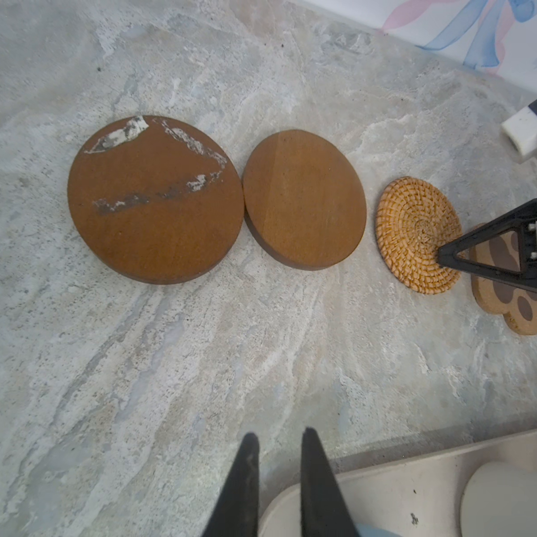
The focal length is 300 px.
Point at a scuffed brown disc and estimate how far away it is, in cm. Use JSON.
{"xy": [155, 194], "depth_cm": 19.9}
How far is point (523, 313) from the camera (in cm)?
30.8
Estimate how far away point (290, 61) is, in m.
0.279
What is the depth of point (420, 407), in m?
0.249
